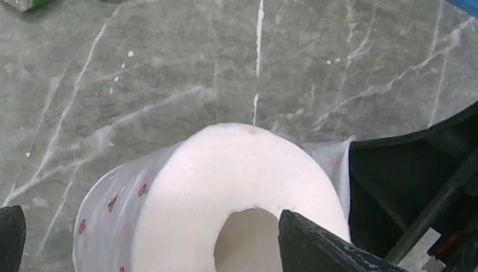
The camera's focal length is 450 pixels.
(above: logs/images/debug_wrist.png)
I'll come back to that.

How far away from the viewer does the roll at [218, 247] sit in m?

0.186 m

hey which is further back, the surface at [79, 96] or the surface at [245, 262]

The surface at [79, 96]

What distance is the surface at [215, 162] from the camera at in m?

0.187 m

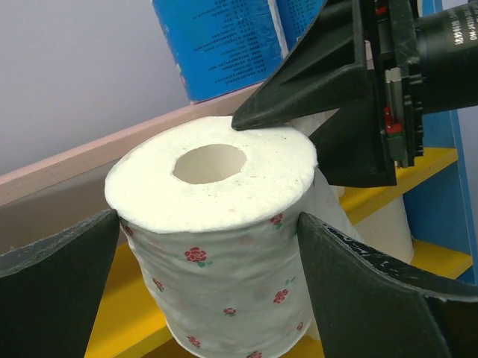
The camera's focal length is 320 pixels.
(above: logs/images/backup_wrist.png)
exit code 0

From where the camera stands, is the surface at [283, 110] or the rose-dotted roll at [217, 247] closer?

The rose-dotted roll at [217, 247]

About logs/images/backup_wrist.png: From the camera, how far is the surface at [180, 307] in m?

0.158 m

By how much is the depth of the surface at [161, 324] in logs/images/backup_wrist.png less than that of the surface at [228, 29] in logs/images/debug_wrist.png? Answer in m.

0.124 m

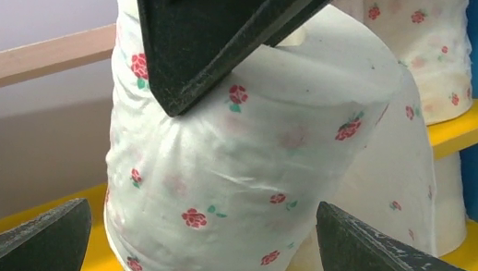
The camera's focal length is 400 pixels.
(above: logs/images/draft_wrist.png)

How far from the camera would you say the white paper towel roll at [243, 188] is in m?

0.131 m

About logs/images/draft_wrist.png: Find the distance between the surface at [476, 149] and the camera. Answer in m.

0.400 m

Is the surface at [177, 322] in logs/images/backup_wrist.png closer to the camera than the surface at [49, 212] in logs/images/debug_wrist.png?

Yes

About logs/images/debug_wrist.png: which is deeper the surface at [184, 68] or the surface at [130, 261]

The surface at [184, 68]

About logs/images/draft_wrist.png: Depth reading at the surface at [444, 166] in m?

0.364 m

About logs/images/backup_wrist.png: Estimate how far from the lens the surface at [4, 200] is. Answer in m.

0.171 m

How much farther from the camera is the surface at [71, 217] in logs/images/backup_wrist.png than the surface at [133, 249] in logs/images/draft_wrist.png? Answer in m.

0.229 m

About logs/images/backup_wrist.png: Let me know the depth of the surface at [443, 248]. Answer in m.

0.411 m

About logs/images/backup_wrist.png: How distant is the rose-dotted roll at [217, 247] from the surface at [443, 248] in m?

0.387 m

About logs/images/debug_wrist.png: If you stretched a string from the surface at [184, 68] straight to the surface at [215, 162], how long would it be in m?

0.148 m

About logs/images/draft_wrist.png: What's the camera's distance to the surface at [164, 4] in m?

0.104 m

